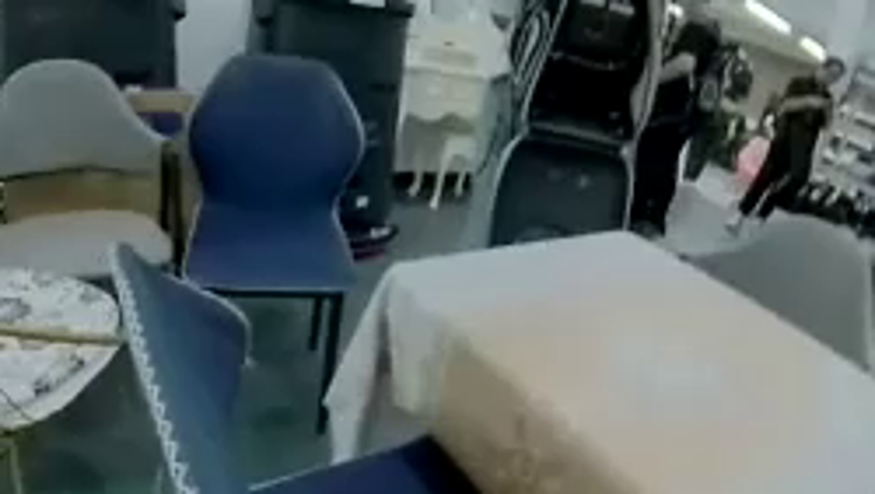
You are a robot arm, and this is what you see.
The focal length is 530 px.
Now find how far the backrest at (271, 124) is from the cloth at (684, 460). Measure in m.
1.163 metres
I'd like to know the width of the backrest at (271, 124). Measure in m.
0.430 metres
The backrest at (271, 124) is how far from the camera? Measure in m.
1.274 metres
